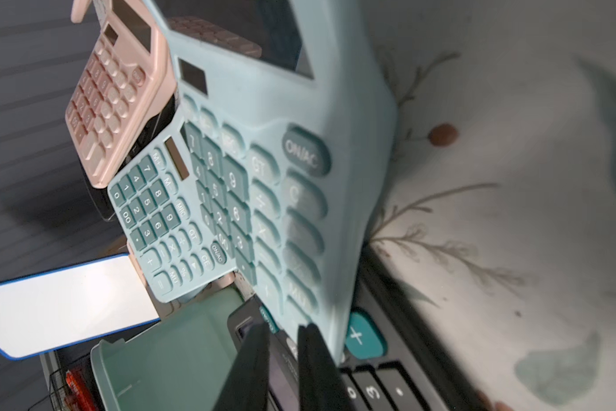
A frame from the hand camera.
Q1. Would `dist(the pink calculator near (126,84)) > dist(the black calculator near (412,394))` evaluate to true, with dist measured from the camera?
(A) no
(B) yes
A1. B

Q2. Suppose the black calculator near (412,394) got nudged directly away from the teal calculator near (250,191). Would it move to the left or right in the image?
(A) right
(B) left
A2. A

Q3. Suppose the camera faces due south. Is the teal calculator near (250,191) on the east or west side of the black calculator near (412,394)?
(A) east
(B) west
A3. A

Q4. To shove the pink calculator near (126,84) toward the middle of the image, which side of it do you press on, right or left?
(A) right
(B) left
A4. B

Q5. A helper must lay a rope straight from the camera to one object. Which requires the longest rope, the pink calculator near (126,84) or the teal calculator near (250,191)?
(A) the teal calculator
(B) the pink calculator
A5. B

